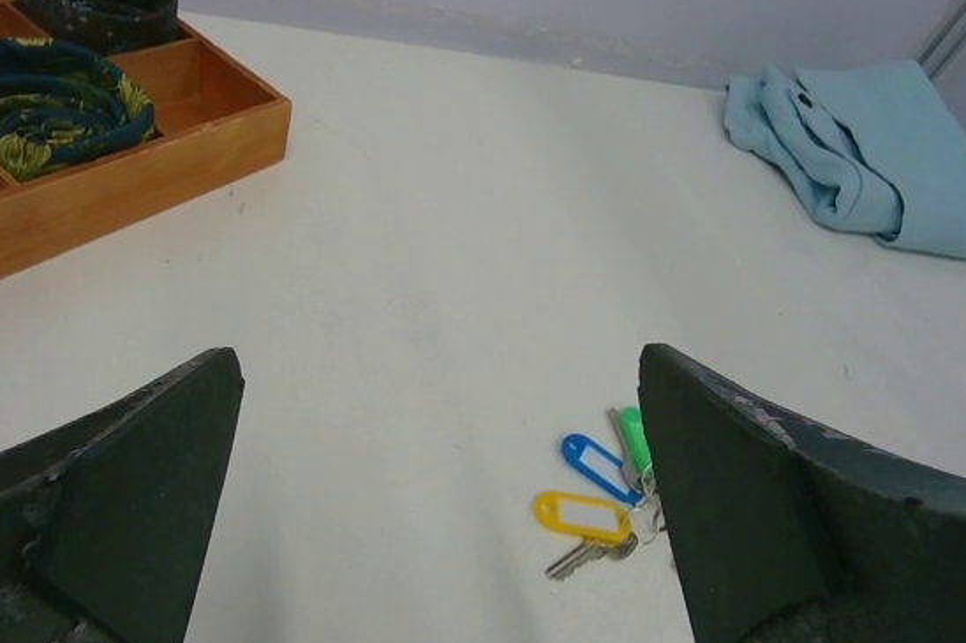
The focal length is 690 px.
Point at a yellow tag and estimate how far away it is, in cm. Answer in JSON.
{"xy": [591, 518], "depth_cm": 33.4}
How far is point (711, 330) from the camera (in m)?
0.46
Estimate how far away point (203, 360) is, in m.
0.13
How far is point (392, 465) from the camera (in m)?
0.33
